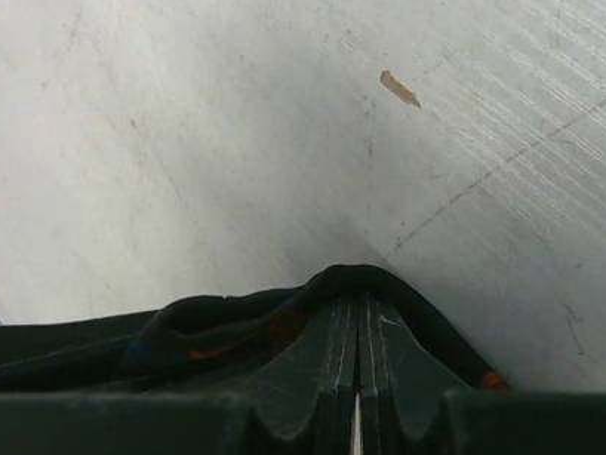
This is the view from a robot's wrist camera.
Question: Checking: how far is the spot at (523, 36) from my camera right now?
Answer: 0.105 metres

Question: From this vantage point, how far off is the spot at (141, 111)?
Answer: 0.214 metres

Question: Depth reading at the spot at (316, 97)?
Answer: 0.149 metres

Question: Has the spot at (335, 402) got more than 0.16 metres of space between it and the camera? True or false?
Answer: False

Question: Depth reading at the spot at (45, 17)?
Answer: 0.247 metres

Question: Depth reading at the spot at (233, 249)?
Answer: 0.198 metres

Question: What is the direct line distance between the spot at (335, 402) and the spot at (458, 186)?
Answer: 0.065 metres

